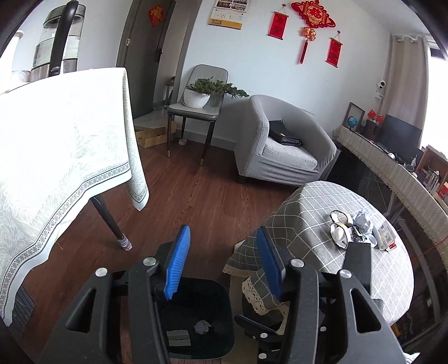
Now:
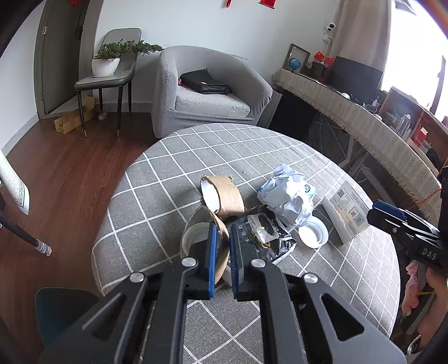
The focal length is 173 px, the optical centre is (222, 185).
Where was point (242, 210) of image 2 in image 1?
[352, 223]
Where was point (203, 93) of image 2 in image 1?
[282, 144]
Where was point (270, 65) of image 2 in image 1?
[332, 122]
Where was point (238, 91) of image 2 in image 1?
[307, 145]
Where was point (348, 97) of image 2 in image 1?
[393, 156]
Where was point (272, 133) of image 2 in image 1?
[347, 190]
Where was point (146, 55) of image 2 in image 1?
[233, 97]
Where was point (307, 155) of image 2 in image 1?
[365, 206]
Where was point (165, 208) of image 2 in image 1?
[322, 221]
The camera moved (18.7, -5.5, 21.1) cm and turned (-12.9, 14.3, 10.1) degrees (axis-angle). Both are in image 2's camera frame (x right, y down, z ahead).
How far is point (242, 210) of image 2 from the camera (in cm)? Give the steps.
Same point in image 1: (352, 223)
Lens distortion: too large to triangulate
Depth by eye ≈ 14.0 cm
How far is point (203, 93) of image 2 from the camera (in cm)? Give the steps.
Same point in image 1: (282, 144)
Lens distortion: too large to triangulate
Depth by eye ≈ 98.2 cm
